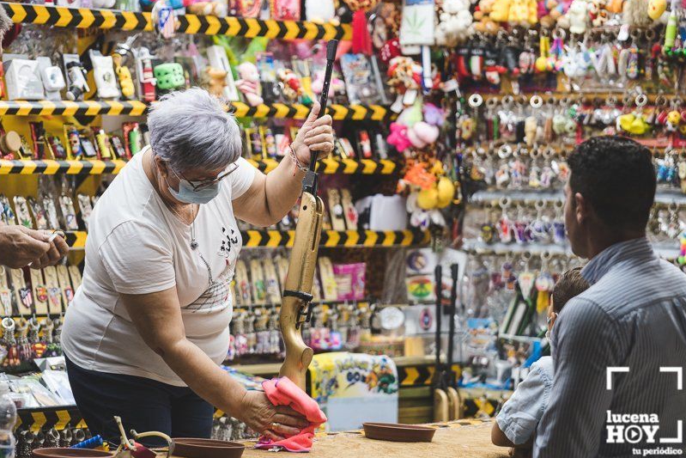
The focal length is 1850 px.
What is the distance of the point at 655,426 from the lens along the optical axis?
364 centimetres

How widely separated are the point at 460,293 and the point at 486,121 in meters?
1.01

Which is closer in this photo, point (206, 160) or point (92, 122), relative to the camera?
point (206, 160)

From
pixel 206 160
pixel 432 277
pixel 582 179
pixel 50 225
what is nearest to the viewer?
pixel 582 179

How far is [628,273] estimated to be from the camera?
3.59 meters

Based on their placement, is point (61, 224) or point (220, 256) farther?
point (61, 224)

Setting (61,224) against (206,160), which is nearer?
(206,160)

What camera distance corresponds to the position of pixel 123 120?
940cm

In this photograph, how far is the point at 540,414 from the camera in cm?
457

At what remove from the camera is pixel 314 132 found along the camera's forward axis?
5.24 metres

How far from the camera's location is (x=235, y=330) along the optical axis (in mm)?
9664

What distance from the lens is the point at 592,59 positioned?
9.43 m

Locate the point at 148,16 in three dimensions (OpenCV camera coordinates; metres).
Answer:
(-0.95, -1.04, 9.05)

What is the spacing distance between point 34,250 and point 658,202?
5353mm

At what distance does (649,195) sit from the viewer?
11.9ft

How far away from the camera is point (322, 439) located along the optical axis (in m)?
5.06

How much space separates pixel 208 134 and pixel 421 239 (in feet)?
19.7

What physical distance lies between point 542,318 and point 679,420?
625 centimetres

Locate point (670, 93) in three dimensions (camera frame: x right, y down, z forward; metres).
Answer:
(1.65, -0.68, 9.33)

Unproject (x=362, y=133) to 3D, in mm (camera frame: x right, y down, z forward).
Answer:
(111, -537, 10425)

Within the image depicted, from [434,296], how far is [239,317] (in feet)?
4.68

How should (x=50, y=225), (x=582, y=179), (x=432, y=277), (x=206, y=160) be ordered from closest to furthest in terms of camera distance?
(x=582, y=179) → (x=206, y=160) → (x=50, y=225) → (x=432, y=277)

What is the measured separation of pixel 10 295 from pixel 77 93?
101 centimetres
